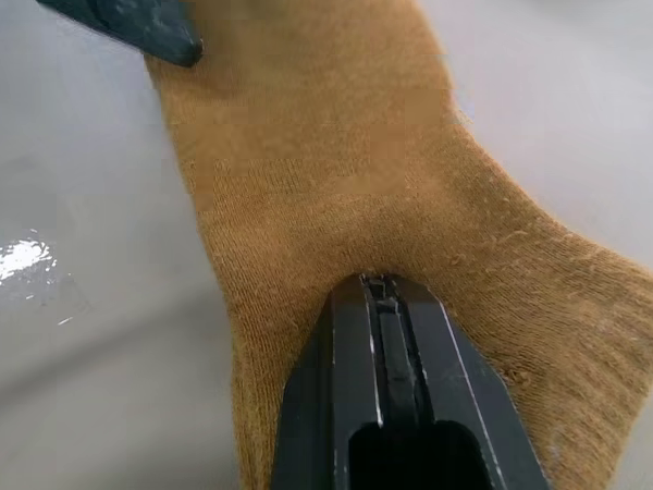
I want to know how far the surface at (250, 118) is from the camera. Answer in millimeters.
Depth: 114 millimeters.
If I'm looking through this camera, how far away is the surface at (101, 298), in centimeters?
The surface at (101, 298) sits about 9.8 centimeters away.
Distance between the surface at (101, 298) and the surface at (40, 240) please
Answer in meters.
They're about 0.025 meters apart.
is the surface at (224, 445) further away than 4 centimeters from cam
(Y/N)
Y
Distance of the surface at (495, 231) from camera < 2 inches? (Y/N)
N
